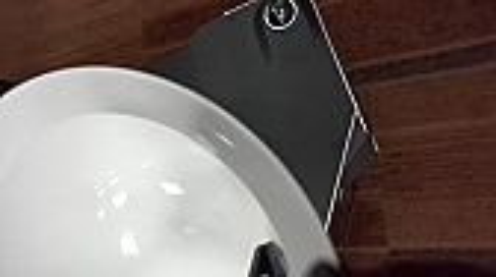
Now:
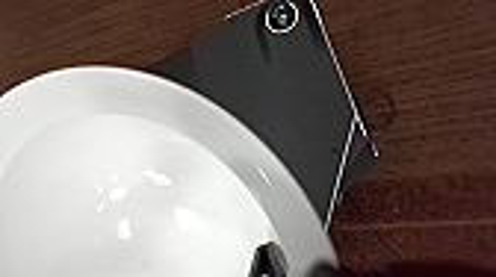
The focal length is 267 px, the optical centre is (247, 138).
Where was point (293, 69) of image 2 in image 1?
[294, 65]
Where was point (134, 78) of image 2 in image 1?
on the gripper
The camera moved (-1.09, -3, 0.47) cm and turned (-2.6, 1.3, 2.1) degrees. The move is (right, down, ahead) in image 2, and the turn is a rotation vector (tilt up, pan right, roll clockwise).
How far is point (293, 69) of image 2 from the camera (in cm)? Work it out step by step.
Match in image 1: (294, 65)
Lens distortion: small
Corrected for the turn = (294, 65) rotated by (2.6, -1.3, -2.1) degrees = (285, 51)
Disparity in y = 51 − 69 = -18 px
Pixels from centre = 51 − 138 = -87 px
Depth = (focal length × move down − pixels from centre × move ahead) ÷ disparity = (267 × (-3) − (-87) × 0.47) ÷ (-18) = (-801 − (-40.89)) ÷ (-18) = -760.11 ÷ (-18) = 42.2 cm
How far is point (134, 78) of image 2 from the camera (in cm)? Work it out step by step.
Match in image 1: it moves with the camera, so can't triangulate
Estimated depth ≈ 12.3 cm
